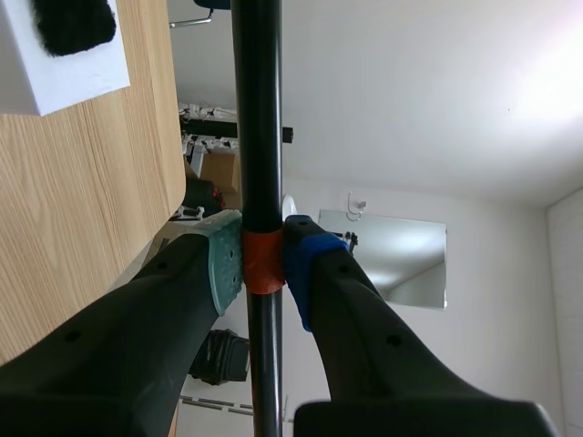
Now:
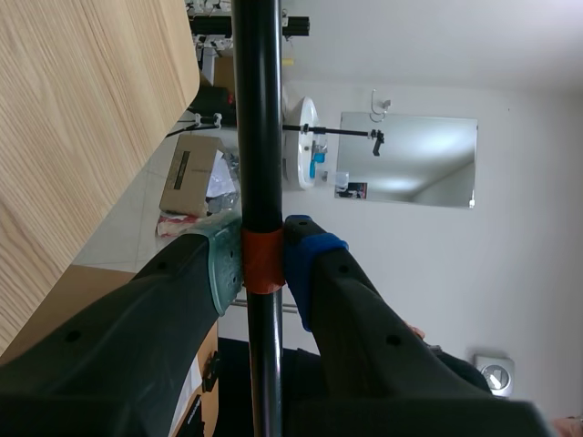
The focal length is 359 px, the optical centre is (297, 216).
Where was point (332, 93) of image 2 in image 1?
[312, 191]
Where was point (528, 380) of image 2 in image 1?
out of view
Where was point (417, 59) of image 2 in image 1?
[389, 167]
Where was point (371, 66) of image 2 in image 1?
[348, 170]
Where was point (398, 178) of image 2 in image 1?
[374, 273]
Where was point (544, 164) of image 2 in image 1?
[510, 267]
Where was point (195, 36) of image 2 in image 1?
[187, 136]
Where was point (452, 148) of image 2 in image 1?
[424, 249]
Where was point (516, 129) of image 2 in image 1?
[481, 233]
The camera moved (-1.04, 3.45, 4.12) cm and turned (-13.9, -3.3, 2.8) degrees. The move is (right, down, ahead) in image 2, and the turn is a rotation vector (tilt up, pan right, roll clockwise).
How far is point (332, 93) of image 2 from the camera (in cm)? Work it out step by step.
In image 1: (312, 191)
Lens distortion: small
With the camera's turn undone = (312, 191) rotated by (13.9, 3.3, -2.8) degrees = (331, 99)
Disparity in y = 99 − 93 = 6 px, too small to triangulate
Depth ≈ 247.4 cm
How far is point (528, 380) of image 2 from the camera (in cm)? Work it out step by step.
In image 1: out of view, so can't triangulate
Depth ≈ 220.2 cm
